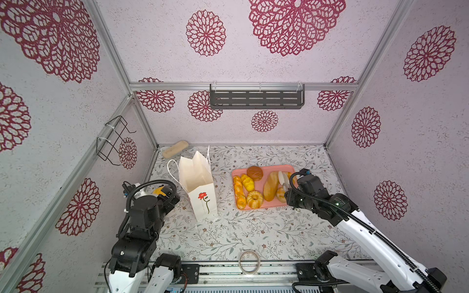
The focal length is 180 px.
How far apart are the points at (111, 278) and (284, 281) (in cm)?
63.5
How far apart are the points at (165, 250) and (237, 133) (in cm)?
79.3
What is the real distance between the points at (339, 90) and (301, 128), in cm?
29.5
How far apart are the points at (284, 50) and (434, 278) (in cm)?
90.1
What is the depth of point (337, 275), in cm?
61.4
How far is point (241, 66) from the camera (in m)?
0.887
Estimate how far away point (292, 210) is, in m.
0.945
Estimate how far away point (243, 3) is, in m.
0.704
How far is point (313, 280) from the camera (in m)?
0.737
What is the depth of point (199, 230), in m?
0.877
